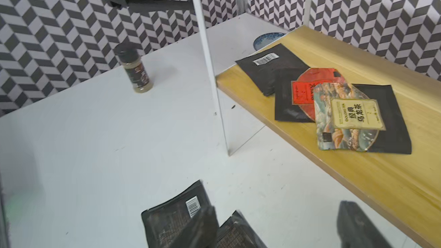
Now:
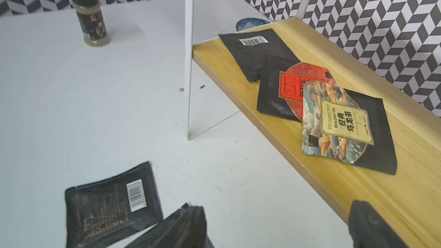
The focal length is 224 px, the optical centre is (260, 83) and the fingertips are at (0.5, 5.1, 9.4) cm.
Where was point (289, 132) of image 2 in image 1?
[305, 133]
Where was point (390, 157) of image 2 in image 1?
[404, 138]
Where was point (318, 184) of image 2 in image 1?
[337, 174]
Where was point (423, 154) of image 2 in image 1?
out of view
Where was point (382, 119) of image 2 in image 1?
[392, 104]
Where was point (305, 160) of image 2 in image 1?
[322, 155]
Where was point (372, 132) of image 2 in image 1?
[383, 118]
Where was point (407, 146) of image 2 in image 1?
[423, 124]
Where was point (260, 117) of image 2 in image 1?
[279, 125]
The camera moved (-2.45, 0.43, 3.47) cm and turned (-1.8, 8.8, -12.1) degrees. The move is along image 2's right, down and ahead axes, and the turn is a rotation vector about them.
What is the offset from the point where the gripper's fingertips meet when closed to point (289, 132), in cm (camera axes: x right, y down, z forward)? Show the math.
Same point in image 1: (305, 133)
Lens distortion: small
Corrected for the turn = (305, 133) rotated by (1.8, -8.8, 12.1) degrees = (260, 130)
Parallax in x = 260 - 289 = -29 px
Pixels from centre = 260 - 260 = 0 px
Depth = (focal length * move right - pixels from centre * move ahead) / parallax = (224 * (-2.45) - 0 * 3.47) / (-29) = (-548.8 - 0) / (-29) = -548.8 / (-29) = 18.9 cm
Right of the camera: about 2.4 cm
Down from the camera: about 3.9 cm
From the fingertips = (right, down, depth) - fingertips = (2.4, 3.9, 18.9) - (0.5, 5.1, 9.4) = (1.9, -1.2, 9.5) cm
Would the fingertips close on that exact spot? no
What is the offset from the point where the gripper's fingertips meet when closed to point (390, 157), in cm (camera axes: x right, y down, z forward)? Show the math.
Same point in image 1: (404, 138)
Lens distortion: small
Corrected for the turn = (404, 138) rotated by (1.8, -8.8, 12.1) degrees = (346, 150)
Parallax in x = 346 - 390 = -44 px
Pixels from centre = 346 - 260 = 86 px
Depth = (focal length * move right - pixels from centre * move ahead) / parallax = (224 * (-2.45) - 86 * 3.47) / (-44) = (-548.8 - 298.42) / (-44) = -847.22 / (-44) = 19.3 cm
Right of the camera: about 11.2 cm
Down from the camera: about 5.9 cm
From the fingertips = (right, down, depth) - fingertips = (11.2, 5.9, 19.3) - (0.5, 5.1, 9.4) = (10.7, 0.8, 9.9) cm
Would the fingertips close on that exact spot? no
